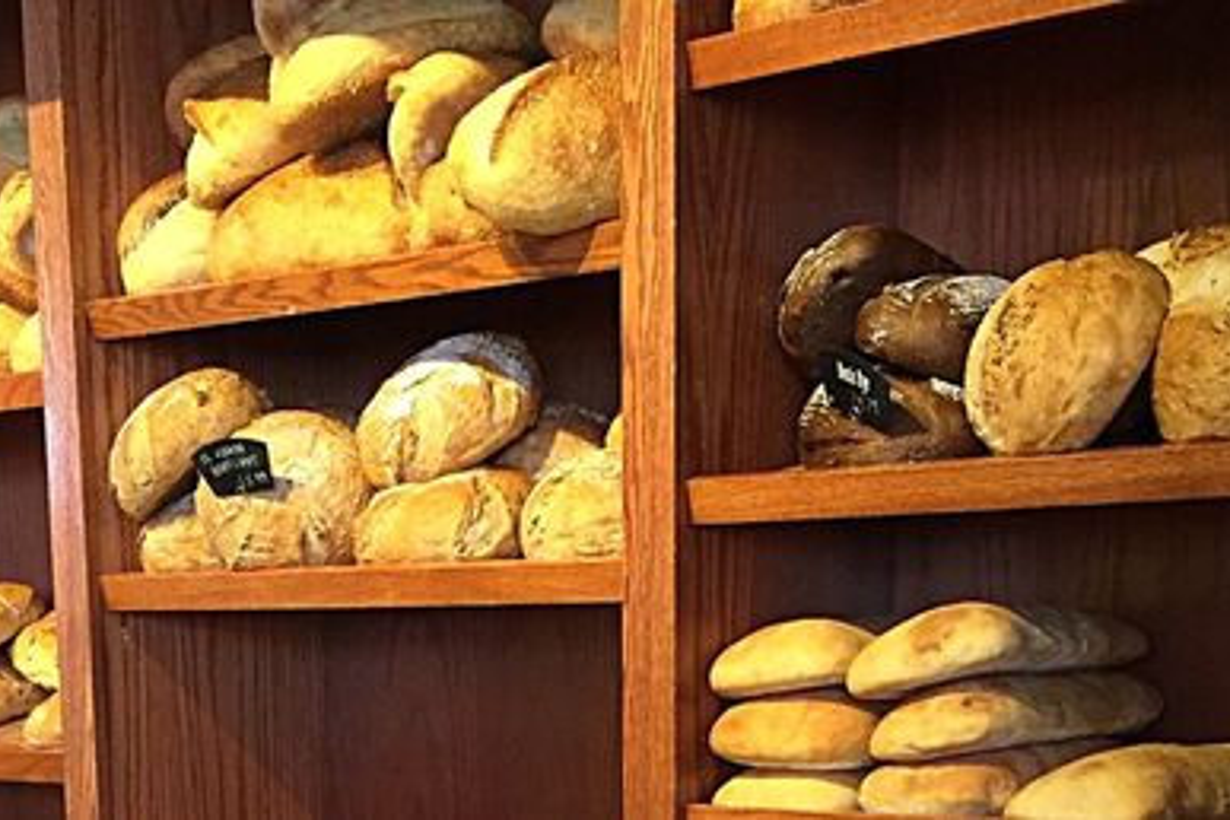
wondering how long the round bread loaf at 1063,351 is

29.1 centimetres.

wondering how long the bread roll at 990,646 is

36.5 centimetres.

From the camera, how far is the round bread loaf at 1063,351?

304.3 centimetres.

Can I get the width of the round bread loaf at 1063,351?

19.3 centimetres.

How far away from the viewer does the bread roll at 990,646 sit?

314.3 centimetres.

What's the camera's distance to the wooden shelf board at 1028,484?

304.7 centimetres.

